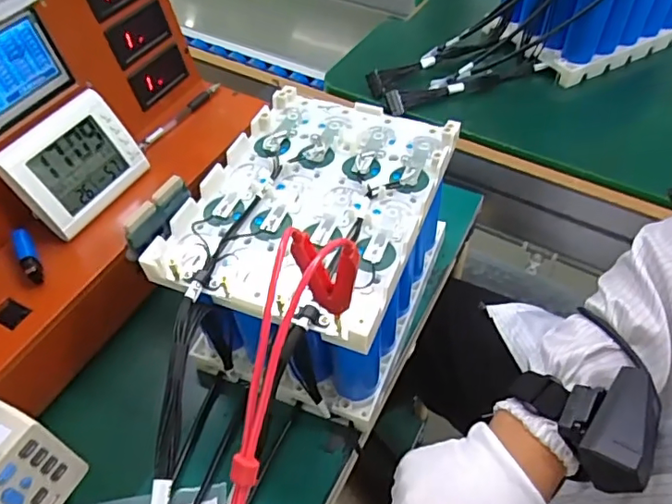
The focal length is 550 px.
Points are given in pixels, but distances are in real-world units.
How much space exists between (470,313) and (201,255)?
35.1 cm

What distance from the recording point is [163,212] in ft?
1.701

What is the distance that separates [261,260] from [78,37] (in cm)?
30.0

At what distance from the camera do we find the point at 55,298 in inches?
18.71

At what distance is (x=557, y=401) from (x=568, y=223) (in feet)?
1.213

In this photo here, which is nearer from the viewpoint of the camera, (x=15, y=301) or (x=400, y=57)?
(x=15, y=301)

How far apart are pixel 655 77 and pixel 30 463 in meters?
0.908

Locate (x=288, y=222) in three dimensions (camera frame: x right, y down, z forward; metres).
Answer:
(-0.037, -0.023, 0.431)

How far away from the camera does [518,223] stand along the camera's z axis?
707 millimetres

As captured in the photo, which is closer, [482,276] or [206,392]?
[206,392]

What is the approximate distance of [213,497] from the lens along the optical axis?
0.446m

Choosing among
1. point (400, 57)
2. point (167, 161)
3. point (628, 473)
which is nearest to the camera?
point (628, 473)

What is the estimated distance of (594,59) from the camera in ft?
2.383

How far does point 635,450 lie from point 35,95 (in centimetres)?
54.3

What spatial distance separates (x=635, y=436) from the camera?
29.4 cm

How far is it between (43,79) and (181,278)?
0.262m

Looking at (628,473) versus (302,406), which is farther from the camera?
(302,406)

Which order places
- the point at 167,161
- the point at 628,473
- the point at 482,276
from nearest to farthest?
1. the point at 628,473
2. the point at 167,161
3. the point at 482,276

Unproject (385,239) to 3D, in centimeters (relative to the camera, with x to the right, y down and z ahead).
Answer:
(3.8, -0.9, 41.4)

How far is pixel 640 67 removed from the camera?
2.558 feet

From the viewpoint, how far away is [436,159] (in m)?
0.451

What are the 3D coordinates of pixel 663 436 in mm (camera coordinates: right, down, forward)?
(192, 108, 319)

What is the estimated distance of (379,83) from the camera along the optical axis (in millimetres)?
717
